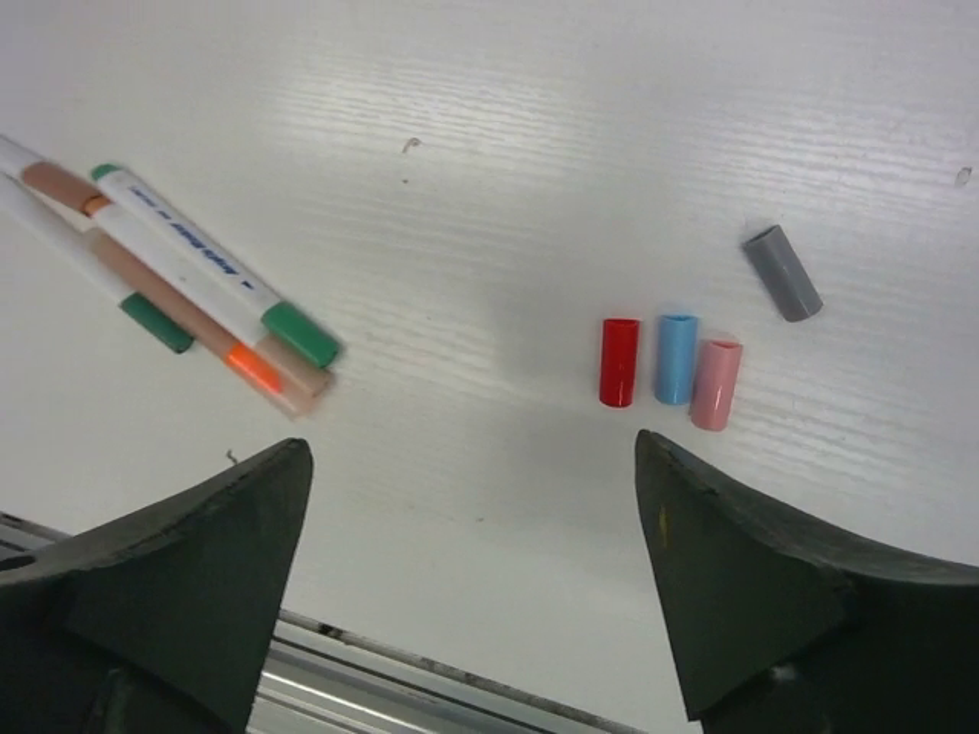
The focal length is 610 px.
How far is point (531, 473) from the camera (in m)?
0.239
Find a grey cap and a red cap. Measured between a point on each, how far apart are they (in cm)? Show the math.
Grey cap: pixel (776, 263), depth: about 19.2 cm
Red cap: pixel (620, 332), depth: about 21.0 cm
Gap in the image plane: about 5.1 cm
Depth gap = 21.0 - 19.2 = 1.8 cm
Distance = sqrt(gap in the image plane^2 + depth gap^2) = sqrt(5.1^2 + 1.8^2) = 5.4 cm
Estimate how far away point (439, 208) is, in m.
0.221
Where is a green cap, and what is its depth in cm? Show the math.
Location: (283, 320)
Edges: (270, 309), (333, 359)
Apparent size = sqrt((333 - 270)^2 + (359 - 309)^2) = 80 px
True size: about 3.2 cm
Depth = focal length * true size / apparent size = 610 * 3.2 / 80 = 24.4 cm
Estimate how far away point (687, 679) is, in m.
0.110
